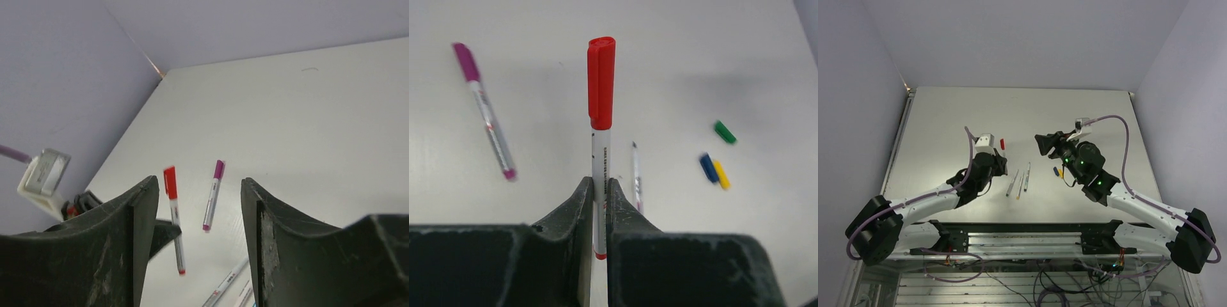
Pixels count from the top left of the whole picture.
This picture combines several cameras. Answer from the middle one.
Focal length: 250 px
Operator: Roughly how far is the green cap at <725, 132> from the blue cap at <708, 167> in the actual scene?
Robot: Somewhere around 0.070 meters.
Operator: What's the distance from my viewpoint to the blue cap at <708, 167>?
Robot: Around 0.339 meters.
Operator: Order the magenta pen at <489, 122> and the red pen at <601, 141> by distance to the camera: which is closest?
Robot: The red pen is closer.
Operator: What's the camera's distance to the spot at pixel <594, 194>?
Robot: Roughly 0.146 meters from the viewpoint.
Operator: The green cap at <725, 132> vs the spot at pixel <569, 288>: is the first one nearer the camera? True or false?
Robot: false
Operator: How far is the red pen at <601, 141> located from the magenta pen at <489, 122>?
Robot: Around 0.155 meters.
Operator: Tell me if the spot at pixel <568, 268> is beyond 0.1 meters from the camera. True or false?
Robot: false
Operator: Is the spot at pixel <619, 99> more in the foreground than the spot at pixel <724, 110>? True or false?
Robot: true
